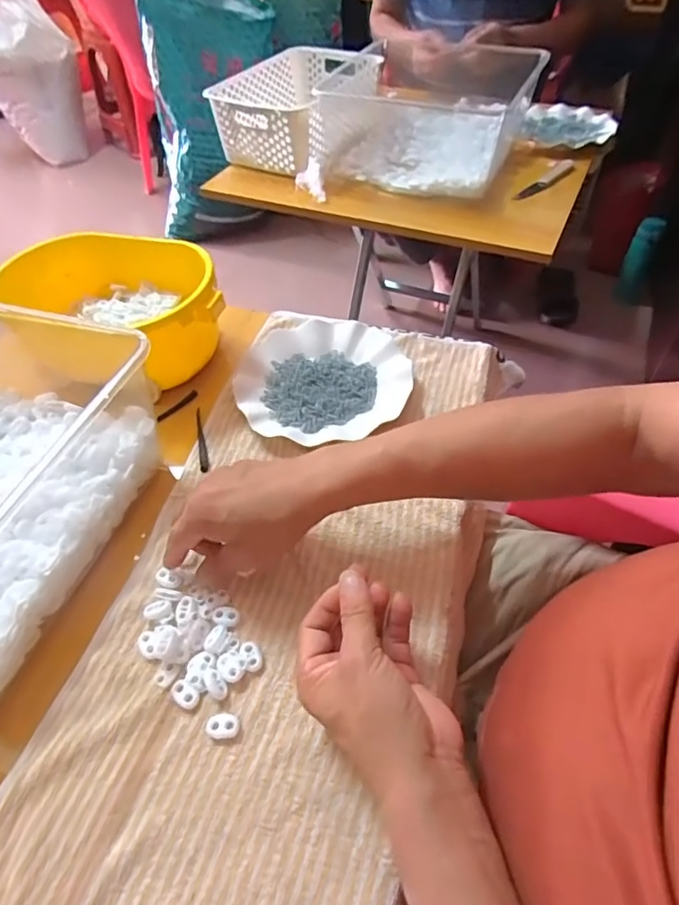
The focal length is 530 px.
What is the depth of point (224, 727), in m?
0.362
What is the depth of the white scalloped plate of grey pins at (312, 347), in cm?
57.6
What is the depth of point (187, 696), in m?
0.378
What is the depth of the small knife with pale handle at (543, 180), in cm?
89.7
